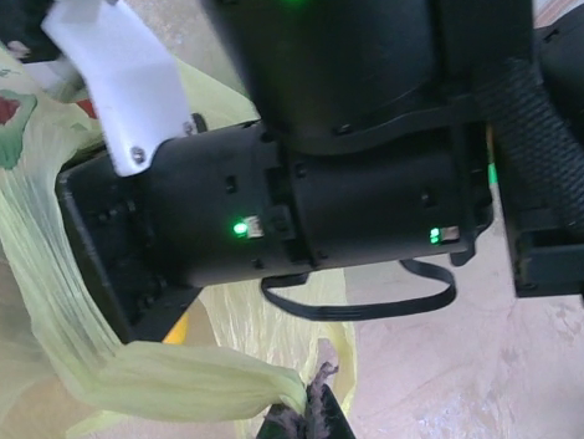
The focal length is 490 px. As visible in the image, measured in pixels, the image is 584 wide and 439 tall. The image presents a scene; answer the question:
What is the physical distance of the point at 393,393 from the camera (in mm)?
385

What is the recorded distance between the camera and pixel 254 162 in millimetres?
150

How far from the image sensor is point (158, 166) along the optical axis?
6.44 inches

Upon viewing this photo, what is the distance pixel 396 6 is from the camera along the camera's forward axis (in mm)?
97

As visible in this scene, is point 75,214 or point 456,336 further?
point 456,336

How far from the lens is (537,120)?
0.10m

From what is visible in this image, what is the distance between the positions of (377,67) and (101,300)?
0.339 feet

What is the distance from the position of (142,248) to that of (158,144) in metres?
0.04

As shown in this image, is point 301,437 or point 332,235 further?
point 332,235

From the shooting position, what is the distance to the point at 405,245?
0.14 m

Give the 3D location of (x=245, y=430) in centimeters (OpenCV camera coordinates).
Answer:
(-3.1, 13.8, 31.1)

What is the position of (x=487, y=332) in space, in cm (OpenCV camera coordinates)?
(19.3, 11.1, 46.9)

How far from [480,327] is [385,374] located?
13.5 cm

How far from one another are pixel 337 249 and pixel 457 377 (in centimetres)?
33.0

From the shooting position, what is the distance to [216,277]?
0.567 feet

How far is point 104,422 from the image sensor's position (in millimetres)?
282

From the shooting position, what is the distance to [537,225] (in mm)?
115

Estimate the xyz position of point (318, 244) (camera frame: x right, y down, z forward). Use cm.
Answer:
(0.8, 0.8, 15.1)

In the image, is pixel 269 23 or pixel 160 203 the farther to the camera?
pixel 160 203

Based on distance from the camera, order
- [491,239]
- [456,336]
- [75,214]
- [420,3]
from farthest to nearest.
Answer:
1. [491,239]
2. [456,336]
3. [75,214]
4. [420,3]

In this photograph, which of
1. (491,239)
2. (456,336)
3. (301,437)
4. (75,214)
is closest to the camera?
(301,437)

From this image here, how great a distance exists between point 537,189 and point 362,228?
49mm

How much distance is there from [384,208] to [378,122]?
3.0 centimetres
